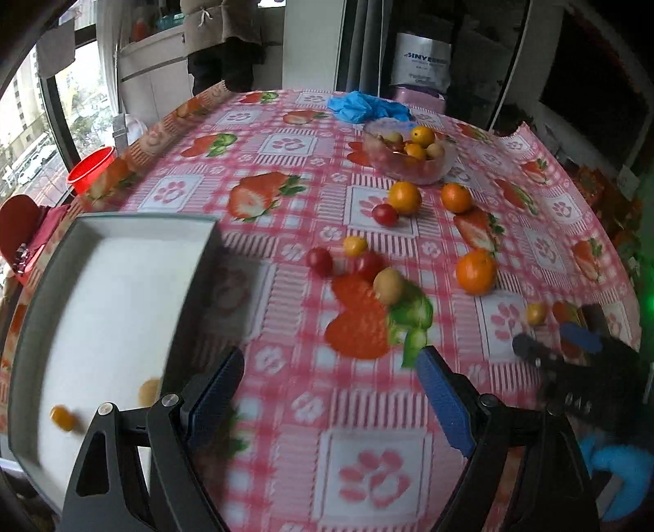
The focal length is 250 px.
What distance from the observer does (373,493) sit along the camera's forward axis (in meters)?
0.118

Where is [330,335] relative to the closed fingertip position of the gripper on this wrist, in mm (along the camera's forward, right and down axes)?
(49, 1, 6)

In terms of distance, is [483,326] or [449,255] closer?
[483,326]

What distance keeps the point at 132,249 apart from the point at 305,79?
48.23 inches

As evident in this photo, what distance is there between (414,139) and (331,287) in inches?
9.70

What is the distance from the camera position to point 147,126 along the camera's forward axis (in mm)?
1139

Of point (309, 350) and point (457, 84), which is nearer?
point (309, 350)

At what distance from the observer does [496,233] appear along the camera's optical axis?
26.1cm

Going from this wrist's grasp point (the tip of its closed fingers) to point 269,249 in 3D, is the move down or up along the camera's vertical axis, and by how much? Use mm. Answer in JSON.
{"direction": "up", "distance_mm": 62}

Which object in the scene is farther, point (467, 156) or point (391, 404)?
point (467, 156)

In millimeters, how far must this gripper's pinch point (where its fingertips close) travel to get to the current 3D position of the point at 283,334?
57

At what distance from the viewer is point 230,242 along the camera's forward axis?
21.8 cm

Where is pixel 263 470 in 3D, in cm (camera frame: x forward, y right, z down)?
(12.3, -4.2, 12.1)

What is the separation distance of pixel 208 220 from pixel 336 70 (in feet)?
3.985

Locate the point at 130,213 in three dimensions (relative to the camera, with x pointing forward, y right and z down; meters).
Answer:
(0.186, -0.197, -0.065)

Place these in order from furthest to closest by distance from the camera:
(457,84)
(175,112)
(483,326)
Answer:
(457,84) > (175,112) > (483,326)

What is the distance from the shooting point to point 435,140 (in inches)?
11.48

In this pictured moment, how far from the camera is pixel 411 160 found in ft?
0.808

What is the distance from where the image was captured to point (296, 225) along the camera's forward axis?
23.6cm

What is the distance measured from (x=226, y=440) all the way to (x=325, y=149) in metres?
0.352

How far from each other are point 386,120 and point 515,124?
75.84 inches

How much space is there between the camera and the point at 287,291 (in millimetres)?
196

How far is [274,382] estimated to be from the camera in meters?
0.157

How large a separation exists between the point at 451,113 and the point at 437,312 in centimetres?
171.7

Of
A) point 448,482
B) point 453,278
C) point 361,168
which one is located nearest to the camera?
point 448,482

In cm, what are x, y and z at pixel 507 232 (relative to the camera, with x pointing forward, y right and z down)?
(26.7, 23.2, -6.2)

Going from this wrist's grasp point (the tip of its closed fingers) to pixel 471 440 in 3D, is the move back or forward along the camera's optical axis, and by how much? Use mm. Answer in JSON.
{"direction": "back", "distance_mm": 74}
